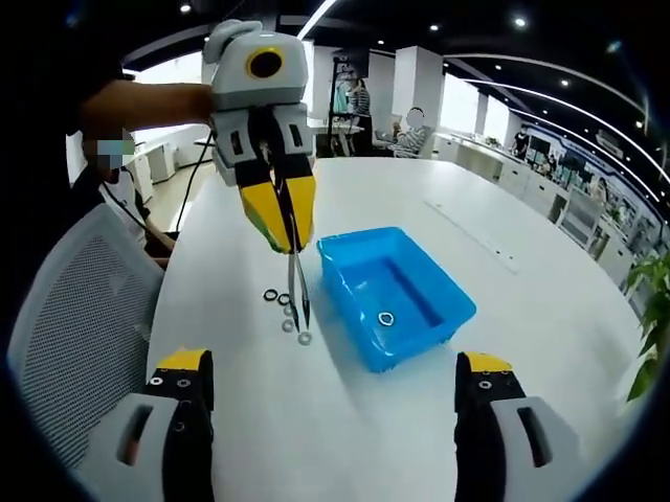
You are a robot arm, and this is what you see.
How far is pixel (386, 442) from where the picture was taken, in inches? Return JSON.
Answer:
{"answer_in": 5.2}
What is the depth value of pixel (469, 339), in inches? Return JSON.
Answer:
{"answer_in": 8.5}
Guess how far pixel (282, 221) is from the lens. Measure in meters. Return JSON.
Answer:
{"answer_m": 0.131}
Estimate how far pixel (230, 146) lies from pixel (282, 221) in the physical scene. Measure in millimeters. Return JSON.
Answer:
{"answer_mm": 70}
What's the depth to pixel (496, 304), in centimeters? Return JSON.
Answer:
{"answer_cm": 25.7}
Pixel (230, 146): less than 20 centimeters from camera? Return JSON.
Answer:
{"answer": true}
